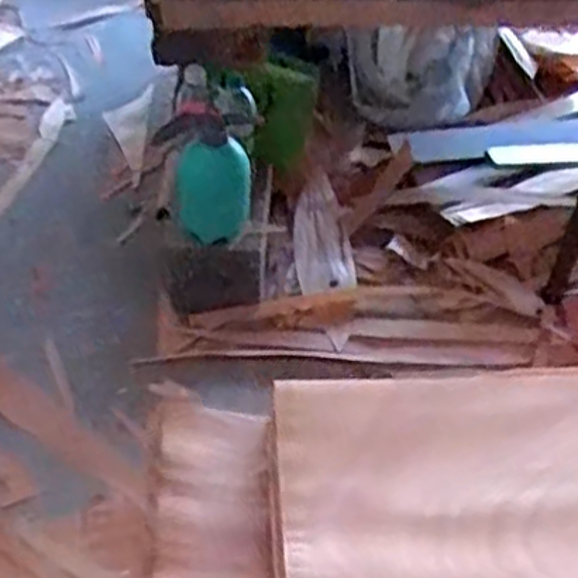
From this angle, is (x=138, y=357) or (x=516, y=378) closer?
(x=516, y=378)

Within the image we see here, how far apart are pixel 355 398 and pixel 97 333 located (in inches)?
47.89

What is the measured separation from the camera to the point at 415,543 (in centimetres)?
65.9

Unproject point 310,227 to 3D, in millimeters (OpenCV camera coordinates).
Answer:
(51, -138, 2082)

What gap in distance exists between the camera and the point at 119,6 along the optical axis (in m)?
2.666

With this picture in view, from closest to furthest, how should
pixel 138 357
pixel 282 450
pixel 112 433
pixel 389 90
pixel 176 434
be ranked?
pixel 282 450 → pixel 176 434 → pixel 112 433 → pixel 138 357 → pixel 389 90

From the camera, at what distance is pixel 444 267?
1.947 metres

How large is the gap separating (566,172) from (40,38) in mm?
1520

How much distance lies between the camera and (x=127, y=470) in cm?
156.0

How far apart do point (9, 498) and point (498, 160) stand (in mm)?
1380

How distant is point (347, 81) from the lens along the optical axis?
231.2 centimetres

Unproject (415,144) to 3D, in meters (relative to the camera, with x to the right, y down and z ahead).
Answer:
(0.300, -0.337, 2.145)

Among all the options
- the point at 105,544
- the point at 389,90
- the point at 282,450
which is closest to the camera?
the point at 282,450

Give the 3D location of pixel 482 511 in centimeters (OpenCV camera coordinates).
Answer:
(15.4, 17.6, 67.7)

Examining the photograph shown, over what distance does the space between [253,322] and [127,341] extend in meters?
0.266

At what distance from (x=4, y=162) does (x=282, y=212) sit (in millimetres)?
764

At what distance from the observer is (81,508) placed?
1509 mm

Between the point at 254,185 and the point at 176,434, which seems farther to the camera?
the point at 254,185

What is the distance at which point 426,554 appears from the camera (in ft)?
2.140

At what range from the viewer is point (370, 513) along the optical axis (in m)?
0.681

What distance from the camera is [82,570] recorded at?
141.2cm

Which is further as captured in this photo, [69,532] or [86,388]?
[86,388]

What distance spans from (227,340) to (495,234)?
64.6cm
